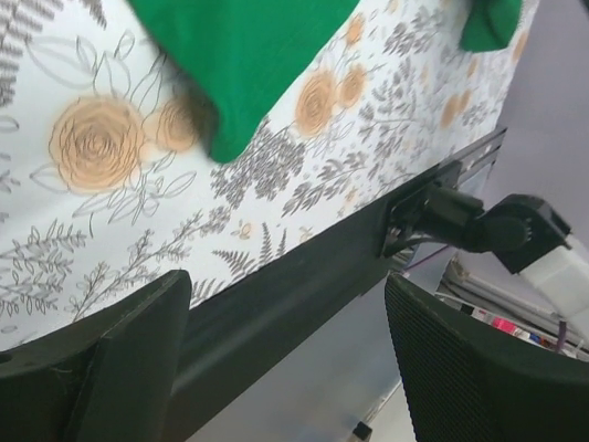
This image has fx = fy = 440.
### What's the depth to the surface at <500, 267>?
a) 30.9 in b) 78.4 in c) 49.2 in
a)

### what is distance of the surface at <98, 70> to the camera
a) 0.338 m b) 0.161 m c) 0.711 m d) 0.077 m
b)

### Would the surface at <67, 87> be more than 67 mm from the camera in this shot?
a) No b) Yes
b)

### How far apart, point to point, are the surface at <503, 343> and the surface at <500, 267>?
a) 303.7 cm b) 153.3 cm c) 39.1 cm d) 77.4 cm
d)

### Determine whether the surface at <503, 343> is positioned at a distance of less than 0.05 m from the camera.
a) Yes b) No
b)

